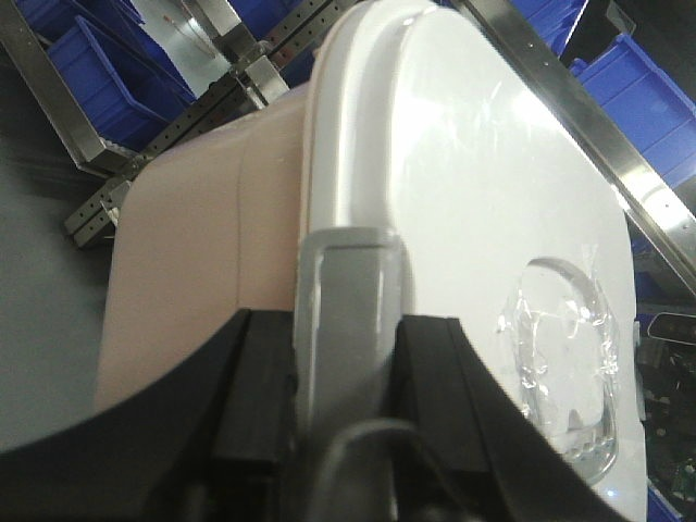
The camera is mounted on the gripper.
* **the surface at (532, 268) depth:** 8in
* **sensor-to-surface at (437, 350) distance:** 4in
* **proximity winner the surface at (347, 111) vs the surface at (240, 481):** the surface at (240, 481)
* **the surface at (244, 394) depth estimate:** 3in
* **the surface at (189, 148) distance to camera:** 7in
